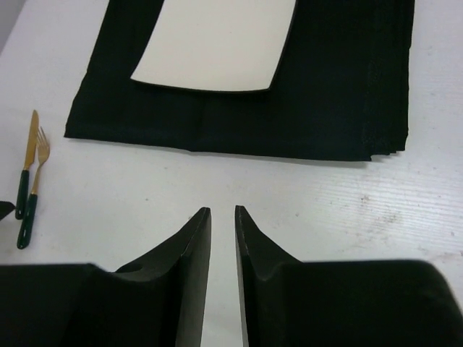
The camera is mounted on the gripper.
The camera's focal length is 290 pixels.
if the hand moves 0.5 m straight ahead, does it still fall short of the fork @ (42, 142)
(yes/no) no
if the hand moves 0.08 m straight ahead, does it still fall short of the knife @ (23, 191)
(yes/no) yes
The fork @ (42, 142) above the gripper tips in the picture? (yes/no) yes
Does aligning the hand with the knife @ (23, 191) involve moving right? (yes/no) no
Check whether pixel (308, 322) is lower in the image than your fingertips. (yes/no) yes
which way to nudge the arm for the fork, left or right left
